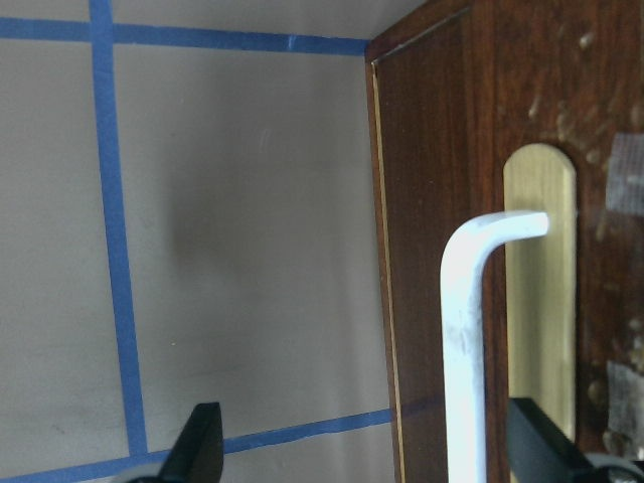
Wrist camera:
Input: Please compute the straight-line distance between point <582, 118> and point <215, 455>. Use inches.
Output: roughly 5.7 in
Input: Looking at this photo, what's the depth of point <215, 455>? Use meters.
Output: roughly 0.138 m
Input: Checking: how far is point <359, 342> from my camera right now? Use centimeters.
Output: roughly 30.6 cm
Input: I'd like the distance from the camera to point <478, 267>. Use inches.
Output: roughly 5.5 in
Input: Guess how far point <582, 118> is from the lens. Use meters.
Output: roughly 0.132 m
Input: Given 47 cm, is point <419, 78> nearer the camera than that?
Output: yes
